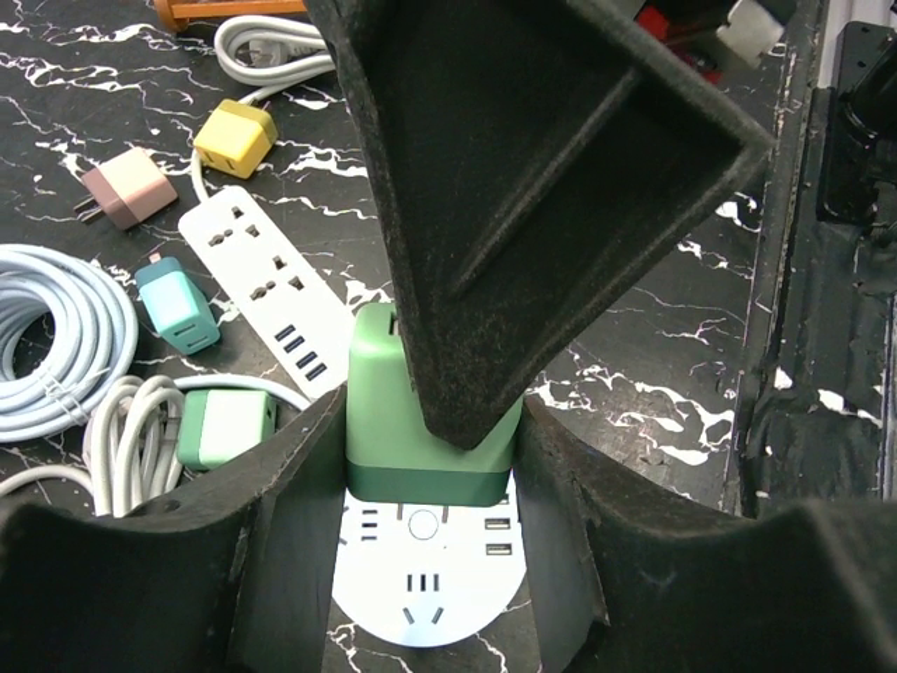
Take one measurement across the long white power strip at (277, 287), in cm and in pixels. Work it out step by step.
Actual size ≈ 4.8 cm
Edge pixels: (244, 313), (309, 263)
Apparent size = sqrt((309 - 244)^2 + (313 - 263)^2) = 82 px
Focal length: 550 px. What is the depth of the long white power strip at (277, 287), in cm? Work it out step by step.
Depth = focal length * actual size / apparent size = 550 * 4.8 / 82 = 32.2 cm
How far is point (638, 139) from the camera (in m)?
0.076
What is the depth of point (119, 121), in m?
0.422
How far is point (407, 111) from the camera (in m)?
0.084
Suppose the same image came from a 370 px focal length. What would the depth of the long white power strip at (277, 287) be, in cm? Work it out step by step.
Depth = focal length * actual size / apparent size = 370 * 4.8 / 82 = 21.7 cm
